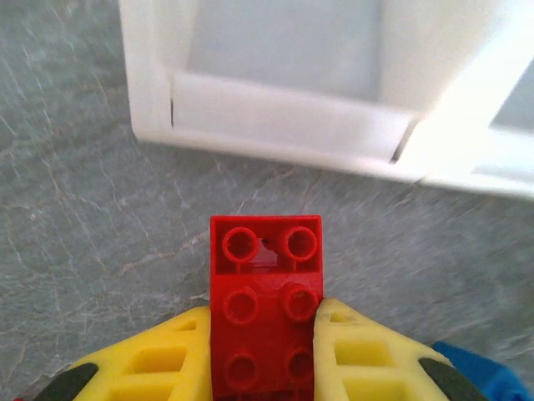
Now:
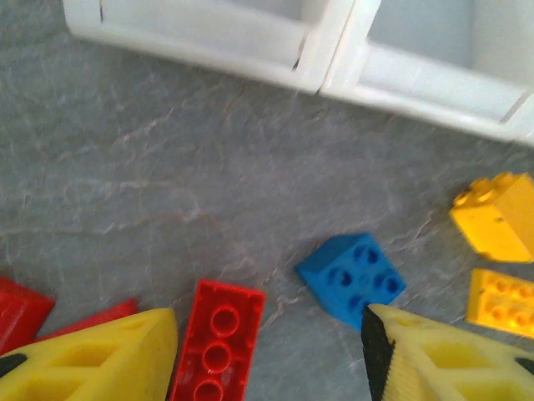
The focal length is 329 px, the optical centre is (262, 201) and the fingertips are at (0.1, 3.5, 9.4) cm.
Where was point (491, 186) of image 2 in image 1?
out of view
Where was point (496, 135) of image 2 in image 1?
out of view
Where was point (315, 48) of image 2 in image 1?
[423, 138]
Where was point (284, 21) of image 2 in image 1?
[386, 111]
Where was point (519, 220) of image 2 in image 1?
out of view
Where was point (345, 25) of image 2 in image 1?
[466, 113]
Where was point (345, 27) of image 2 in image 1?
[465, 116]
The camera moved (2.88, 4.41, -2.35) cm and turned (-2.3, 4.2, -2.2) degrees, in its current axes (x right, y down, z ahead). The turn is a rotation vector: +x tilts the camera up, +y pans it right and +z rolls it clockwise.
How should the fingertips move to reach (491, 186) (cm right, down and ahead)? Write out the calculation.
Same point in image 1: out of view, so can't triangulate
Depth ~ 18.8 cm
Right of the camera = (x - centre x) * depth / focal length = (491 - 262) * 18.8 / 329 = 13.1 cm
Down from the camera = (y - centre y) * depth / focal length = (186 - 201) * 18.8 / 329 = -0.9 cm
Offset = (right, down, depth) - fingertips = (13.1, -0.9, 18.8) - (0.1, 3.5, 9.4) = (13.0, -4.4, 9.4) cm
Is that point where the fingertips would close? no
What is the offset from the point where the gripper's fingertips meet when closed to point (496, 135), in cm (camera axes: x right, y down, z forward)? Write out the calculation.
Same point in image 1: out of view, so can't triangulate
Depth ~ 18.6 cm
Right of the camera = (x - centre x) * depth / focal length = (496 - 262) * 18.6 / 329 = 13.2 cm
Down from the camera = (y - centre y) * depth / focal length = (135 - 201) * 18.6 / 329 = -3.7 cm
Offset = (right, down, depth) - fingertips = (13.2, -3.7, 18.6) - (0.1, 3.5, 9.4) = (13.1, -7.2, 9.2) cm
Is that point where the fingertips would close? no
